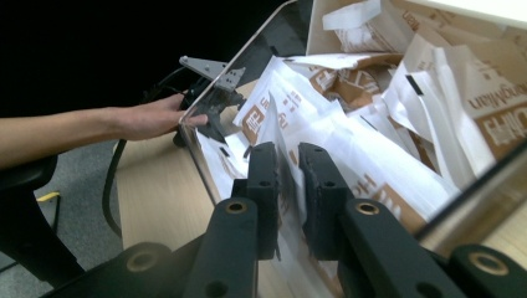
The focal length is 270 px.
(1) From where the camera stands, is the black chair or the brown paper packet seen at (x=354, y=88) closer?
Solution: The brown paper packet
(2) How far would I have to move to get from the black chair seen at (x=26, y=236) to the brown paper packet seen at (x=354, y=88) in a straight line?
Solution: ~52 centimetres
